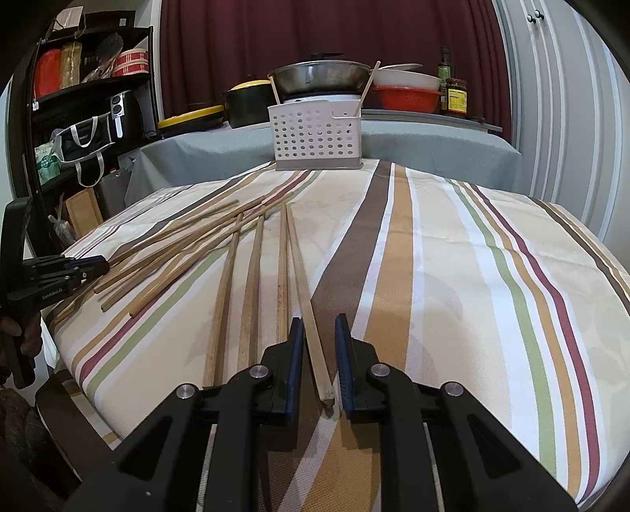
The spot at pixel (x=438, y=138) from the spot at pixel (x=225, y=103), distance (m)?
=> around 0.715 metres
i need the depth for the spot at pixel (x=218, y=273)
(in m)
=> around 0.186 metres
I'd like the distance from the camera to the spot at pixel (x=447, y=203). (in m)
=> around 0.278 metres
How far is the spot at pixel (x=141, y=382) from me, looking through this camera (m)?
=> around 0.101 metres
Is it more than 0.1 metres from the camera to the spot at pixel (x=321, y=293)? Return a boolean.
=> true
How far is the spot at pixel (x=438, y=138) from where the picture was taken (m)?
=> around 0.452 metres
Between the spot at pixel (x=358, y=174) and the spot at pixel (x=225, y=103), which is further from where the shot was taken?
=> the spot at pixel (x=225, y=103)
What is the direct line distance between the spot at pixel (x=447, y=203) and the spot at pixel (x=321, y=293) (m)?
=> around 0.231 metres
